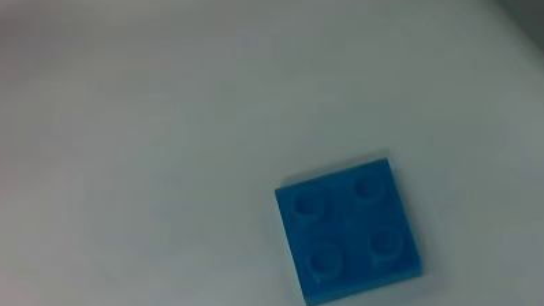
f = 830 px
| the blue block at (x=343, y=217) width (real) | 3 cm |
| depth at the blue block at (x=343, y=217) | 22 cm |
